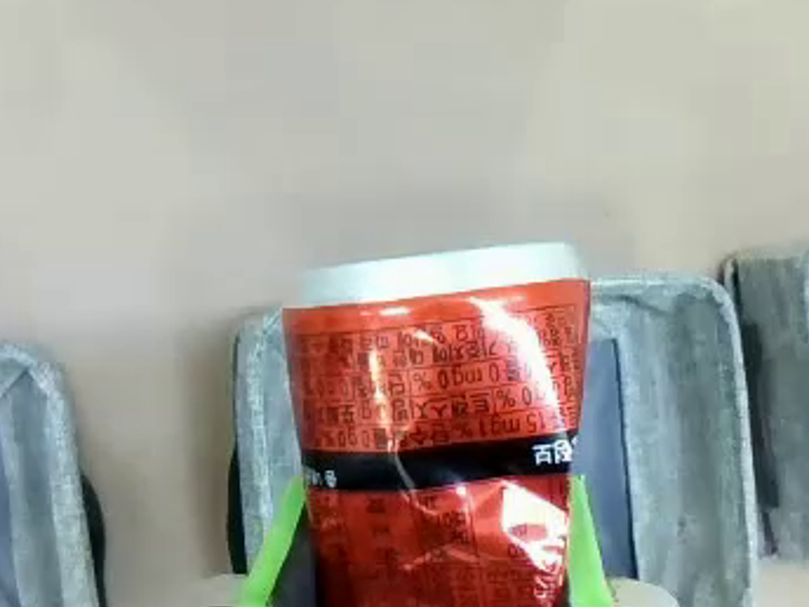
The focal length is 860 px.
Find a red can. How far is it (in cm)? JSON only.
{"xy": [440, 544], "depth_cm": 11.9}
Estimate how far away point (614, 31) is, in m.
0.567
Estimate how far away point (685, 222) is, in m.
0.570
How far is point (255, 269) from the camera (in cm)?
47.2
